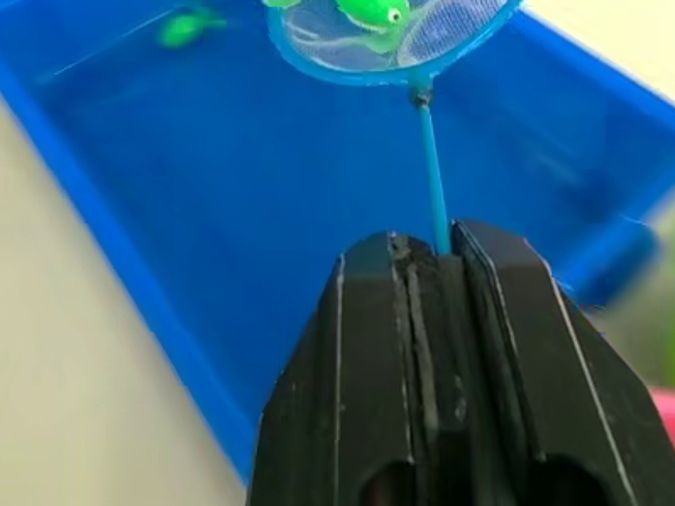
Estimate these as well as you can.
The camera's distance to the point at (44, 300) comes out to 302 mm.
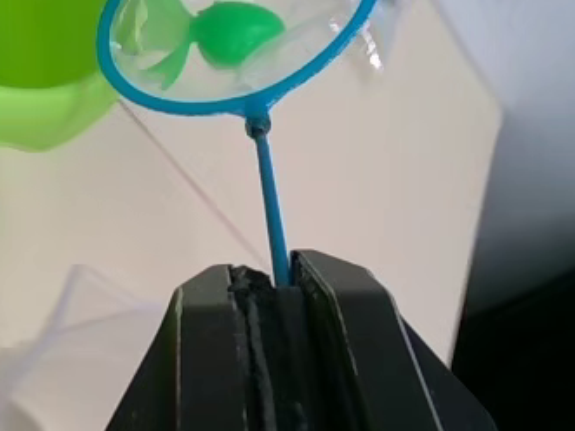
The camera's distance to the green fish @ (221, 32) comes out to 176 mm.
